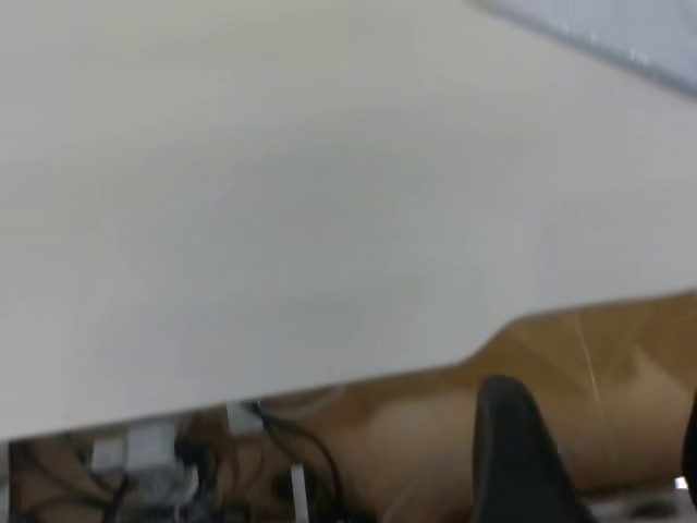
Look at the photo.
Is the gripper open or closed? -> The gripper looks open.
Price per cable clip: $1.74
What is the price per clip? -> $1.74
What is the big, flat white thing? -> It looks like a tabletop.
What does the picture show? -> A blurry close view of a white tabletop's edge, with dark cables and pale boxy items on a brown surface below, and a black gripper finger at the lower right.
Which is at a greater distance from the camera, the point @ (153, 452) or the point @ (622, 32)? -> point @ (153, 452)
